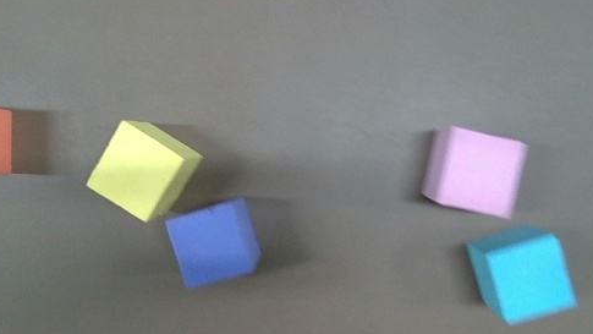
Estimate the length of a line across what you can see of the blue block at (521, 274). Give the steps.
True size ≈ 7.8 cm
Opposite edges: (478, 287), (566, 261)
Apparent size = √((566 - 478)² + (287 - 261)²) = 92 px
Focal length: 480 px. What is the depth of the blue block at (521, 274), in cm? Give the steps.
Distance from the camera = focal length × true size / apparent size = 480 × 7.8 / 92 = 40.7 cm
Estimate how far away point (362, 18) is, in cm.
42.7
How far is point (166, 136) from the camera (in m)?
0.421
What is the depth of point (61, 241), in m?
0.451
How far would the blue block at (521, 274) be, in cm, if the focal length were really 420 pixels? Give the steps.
Distance from the camera = focal length × true size / apparent size = 420 × 7.8 / 92 = 35.6 cm
